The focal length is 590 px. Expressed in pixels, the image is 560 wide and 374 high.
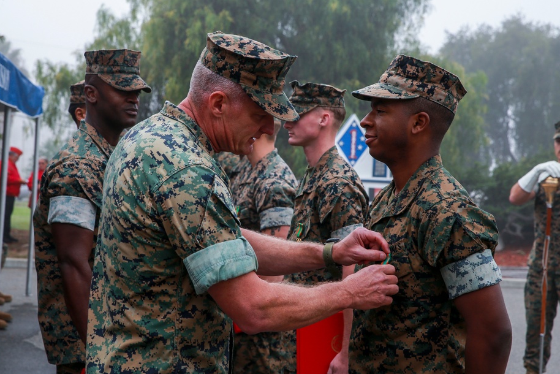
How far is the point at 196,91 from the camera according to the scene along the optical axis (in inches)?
84.8

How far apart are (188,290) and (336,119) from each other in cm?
244

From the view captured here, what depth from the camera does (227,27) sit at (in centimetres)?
1894

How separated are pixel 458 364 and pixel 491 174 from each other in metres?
21.9

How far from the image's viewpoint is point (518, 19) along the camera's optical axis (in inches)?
1918

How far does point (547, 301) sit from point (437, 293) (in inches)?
155

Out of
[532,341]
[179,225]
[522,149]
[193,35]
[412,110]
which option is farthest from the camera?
[522,149]

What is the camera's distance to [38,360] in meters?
6.15

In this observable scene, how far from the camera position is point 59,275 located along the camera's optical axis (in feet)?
10.5

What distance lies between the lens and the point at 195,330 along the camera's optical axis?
198 centimetres

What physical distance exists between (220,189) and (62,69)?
63.6 feet

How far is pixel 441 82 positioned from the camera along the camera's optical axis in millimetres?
2477

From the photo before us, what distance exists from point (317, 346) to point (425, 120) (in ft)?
3.58

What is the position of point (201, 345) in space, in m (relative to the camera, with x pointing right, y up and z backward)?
(-0.27, -0.54, -2.00)

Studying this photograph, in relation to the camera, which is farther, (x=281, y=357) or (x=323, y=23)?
(x=323, y=23)

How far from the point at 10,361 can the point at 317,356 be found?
181 inches

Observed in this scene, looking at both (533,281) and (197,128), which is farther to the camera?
(533,281)

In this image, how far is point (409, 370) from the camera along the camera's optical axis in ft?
7.60

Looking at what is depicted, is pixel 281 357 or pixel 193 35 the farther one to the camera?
pixel 193 35

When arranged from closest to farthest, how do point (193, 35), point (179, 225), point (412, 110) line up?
point (179, 225) < point (412, 110) < point (193, 35)

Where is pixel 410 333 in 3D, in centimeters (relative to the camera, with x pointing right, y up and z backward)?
(51, -58, -232)

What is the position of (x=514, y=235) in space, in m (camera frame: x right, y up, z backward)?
(7.63, -1.57, -19.25)

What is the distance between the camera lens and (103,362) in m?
1.96
